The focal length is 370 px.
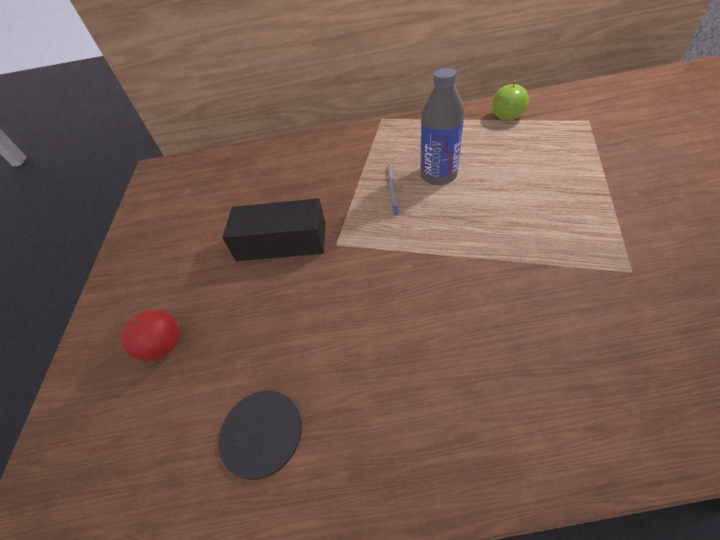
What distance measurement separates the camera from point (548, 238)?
507 mm

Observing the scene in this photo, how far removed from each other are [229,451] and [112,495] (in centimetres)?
11.9

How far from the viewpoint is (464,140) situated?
67.6cm

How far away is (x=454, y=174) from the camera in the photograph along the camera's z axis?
60.0 cm

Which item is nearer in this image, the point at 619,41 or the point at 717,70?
the point at 717,70

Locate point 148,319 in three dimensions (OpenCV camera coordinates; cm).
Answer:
(-24.6, 5.7, 42.7)

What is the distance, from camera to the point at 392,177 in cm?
62.0

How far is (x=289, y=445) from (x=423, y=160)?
45.2 centimetres

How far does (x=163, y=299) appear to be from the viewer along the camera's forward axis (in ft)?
1.695

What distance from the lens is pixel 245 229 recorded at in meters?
0.510

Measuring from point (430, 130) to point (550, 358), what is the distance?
0.348 metres

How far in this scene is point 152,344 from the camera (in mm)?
420

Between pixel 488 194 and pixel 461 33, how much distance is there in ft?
1.463

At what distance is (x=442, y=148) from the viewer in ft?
1.812

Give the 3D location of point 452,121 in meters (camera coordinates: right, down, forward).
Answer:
(0.131, -0.212, 0.520)

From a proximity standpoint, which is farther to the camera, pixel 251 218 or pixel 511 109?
pixel 511 109

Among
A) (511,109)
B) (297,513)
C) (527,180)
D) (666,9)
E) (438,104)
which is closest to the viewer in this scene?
(297,513)
